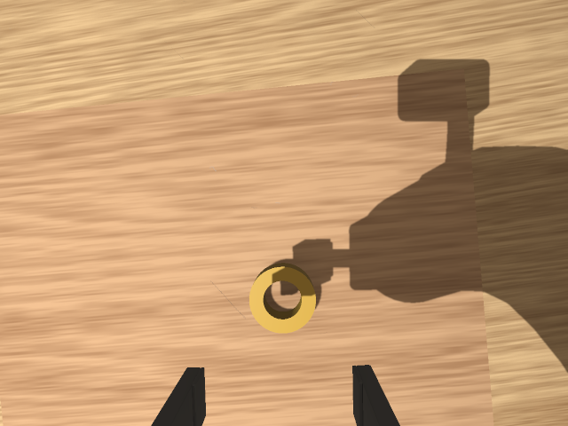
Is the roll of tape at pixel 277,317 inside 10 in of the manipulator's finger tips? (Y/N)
Y.
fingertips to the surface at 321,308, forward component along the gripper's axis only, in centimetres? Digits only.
12.9
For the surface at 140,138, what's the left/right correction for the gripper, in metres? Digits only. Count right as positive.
-0.128
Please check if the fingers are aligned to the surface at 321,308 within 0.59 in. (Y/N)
N.
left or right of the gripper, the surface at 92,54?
left
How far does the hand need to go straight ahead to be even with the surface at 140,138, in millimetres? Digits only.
133
